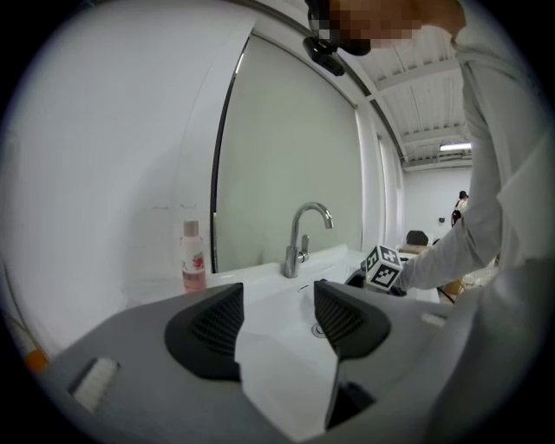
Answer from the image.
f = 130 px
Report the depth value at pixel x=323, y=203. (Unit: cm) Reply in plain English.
Measured from the camera, pixel x=323, y=203 is 84.8 centimeters away.
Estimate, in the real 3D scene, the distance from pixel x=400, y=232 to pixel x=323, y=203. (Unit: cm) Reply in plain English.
Straight-line distance, pixel x=400, y=232 to pixel x=323, y=203: 267.4 centimeters.
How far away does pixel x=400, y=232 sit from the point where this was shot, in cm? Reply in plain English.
The distance from the camera to pixel x=400, y=232 is 219.1 centimeters.
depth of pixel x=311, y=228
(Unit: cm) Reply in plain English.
Seen from the camera, pixel x=311, y=228 lies at a depth of 78.1 centimeters.
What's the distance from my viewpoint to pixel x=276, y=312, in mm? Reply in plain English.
Looking through the camera, pixel x=276, y=312 is about 327 millimeters away.
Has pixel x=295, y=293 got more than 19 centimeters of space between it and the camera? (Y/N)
Y.
